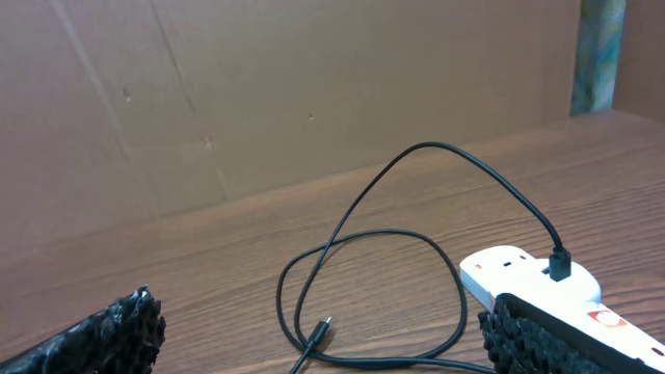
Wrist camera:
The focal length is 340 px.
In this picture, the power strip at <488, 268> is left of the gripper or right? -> right
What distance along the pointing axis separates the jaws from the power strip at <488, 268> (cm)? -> ~17.6 cm
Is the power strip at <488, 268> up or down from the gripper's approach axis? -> down
